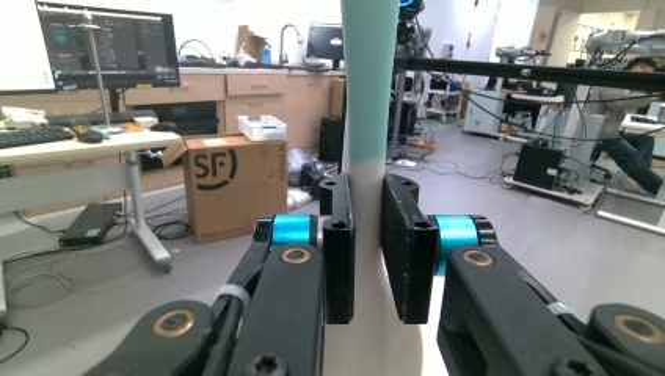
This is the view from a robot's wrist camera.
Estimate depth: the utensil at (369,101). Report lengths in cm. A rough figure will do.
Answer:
9cm
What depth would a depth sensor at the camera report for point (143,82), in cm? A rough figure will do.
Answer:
156cm
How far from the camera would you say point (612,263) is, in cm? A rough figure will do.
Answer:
183cm
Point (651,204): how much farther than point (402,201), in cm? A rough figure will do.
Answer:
259cm
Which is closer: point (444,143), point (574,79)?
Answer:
point (574,79)
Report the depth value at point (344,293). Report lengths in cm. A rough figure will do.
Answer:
8cm
